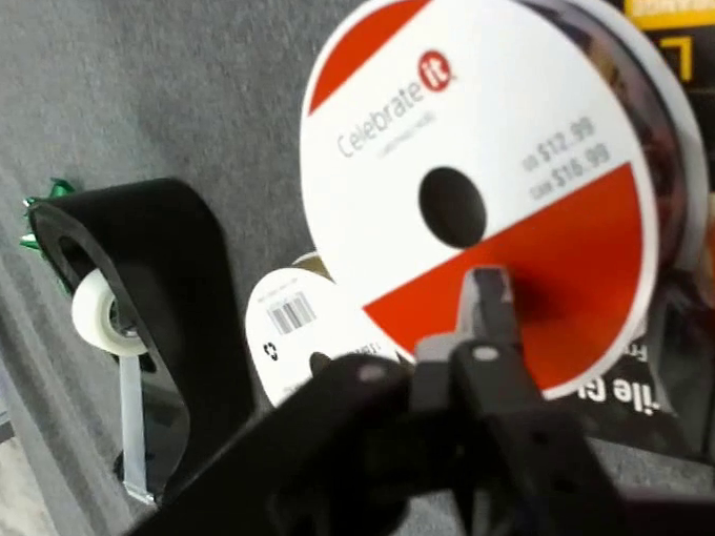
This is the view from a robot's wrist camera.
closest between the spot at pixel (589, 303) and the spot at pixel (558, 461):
The spot at pixel (558, 461).
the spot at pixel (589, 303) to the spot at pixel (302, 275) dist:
194 millimetres.
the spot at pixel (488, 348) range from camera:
126 millimetres.
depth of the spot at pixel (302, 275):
339 millimetres.
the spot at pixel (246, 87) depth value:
349 millimetres.
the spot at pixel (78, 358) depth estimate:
581 millimetres.
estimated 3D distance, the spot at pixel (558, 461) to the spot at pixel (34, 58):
448 millimetres.
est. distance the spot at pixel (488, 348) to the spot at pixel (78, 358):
507 millimetres.
